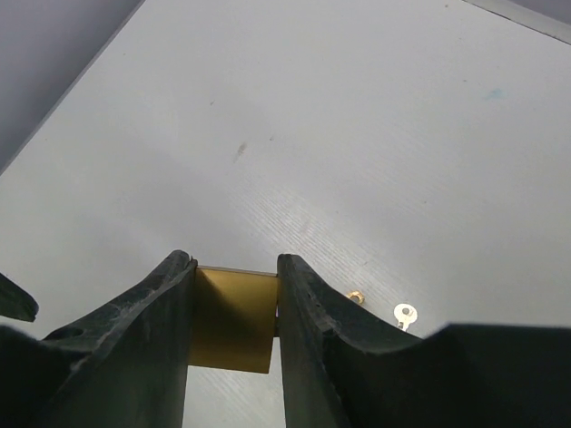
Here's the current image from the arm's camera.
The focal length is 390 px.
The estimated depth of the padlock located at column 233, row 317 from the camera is 0.140m.
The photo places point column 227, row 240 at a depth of 0.419m.
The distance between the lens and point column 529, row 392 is 0.032m.
